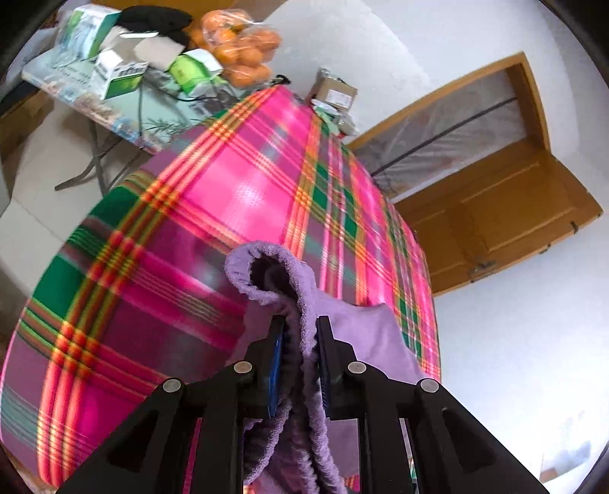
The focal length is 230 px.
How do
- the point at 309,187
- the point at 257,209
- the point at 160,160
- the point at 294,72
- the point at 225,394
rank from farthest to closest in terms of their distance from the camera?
the point at 294,72 → the point at 309,187 → the point at 257,209 → the point at 160,160 → the point at 225,394

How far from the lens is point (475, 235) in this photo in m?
1.184

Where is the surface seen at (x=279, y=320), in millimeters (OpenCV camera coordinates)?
(-12, 29, 111)

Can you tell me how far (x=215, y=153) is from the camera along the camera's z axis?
0.746 feet

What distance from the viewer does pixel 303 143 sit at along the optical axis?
15.55 inches

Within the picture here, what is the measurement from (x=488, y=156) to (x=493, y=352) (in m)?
1.499

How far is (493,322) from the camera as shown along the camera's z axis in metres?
1.023

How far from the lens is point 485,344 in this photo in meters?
1.013

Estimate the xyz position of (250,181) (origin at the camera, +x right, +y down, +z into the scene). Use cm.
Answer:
(-6.1, -9.2, 25.3)

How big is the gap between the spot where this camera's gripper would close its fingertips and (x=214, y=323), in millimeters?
78

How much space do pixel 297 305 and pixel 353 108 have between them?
1.396 m

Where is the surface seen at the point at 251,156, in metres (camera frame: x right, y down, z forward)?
(-0.066, -0.132, 0.270)

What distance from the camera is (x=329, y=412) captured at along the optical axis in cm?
6.6

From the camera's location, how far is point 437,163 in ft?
5.195

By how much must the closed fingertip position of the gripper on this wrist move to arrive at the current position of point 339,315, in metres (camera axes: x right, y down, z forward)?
(0.040, 0.025, 0.124)

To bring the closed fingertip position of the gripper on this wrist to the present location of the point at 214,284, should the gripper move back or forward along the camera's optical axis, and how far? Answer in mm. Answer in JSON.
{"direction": "forward", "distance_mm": 48}

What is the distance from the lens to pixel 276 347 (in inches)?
3.57

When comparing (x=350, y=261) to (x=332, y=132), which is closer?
(x=350, y=261)

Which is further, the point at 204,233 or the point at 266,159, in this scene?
the point at 266,159

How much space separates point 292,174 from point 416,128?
1583mm

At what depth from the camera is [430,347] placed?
52.0cm

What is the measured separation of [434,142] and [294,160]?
1.687 meters

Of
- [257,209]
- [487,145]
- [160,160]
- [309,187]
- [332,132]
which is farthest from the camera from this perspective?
[487,145]

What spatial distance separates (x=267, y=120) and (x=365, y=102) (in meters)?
1.094

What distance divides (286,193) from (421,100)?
1.329 metres

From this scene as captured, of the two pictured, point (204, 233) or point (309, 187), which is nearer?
point (204, 233)

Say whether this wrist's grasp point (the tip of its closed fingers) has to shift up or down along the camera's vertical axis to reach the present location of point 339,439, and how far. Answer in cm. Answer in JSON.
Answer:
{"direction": "down", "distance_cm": 14.7}
